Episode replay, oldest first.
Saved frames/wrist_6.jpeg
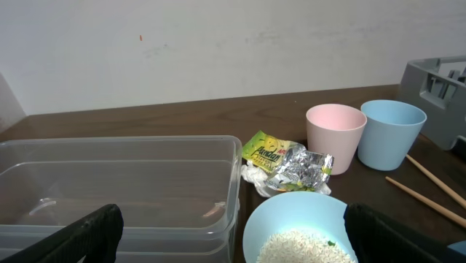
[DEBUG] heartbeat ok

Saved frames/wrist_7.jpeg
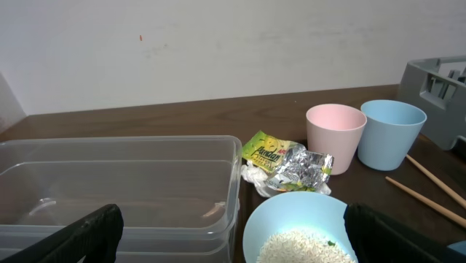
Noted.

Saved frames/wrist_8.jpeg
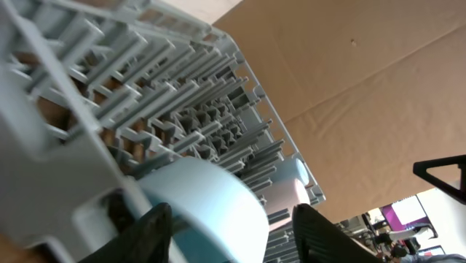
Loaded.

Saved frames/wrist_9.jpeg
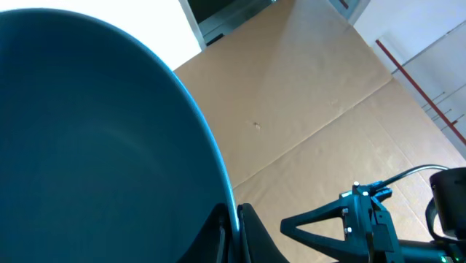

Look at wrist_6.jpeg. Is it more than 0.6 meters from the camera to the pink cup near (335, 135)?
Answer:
No
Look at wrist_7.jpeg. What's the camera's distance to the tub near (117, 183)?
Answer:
~0.321 meters
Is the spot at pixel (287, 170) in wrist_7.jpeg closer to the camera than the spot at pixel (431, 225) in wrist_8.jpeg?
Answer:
Yes
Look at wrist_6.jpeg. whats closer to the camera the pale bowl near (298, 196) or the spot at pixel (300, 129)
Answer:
The pale bowl near (298, 196)
